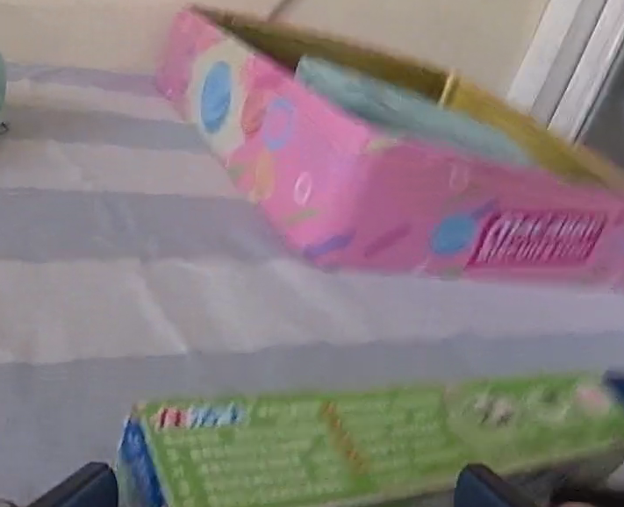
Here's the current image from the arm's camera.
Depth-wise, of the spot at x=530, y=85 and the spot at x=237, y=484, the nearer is the spot at x=237, y=484.
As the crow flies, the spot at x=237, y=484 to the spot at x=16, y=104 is 32 centimeters.
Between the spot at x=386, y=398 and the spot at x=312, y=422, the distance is 3 centimeters.
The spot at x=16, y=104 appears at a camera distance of 37 centimeters.
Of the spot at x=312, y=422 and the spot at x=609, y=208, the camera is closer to the spot at x=312, y=422.
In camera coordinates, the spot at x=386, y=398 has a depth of 18 centimeters.
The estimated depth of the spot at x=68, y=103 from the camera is 41 centimeters.
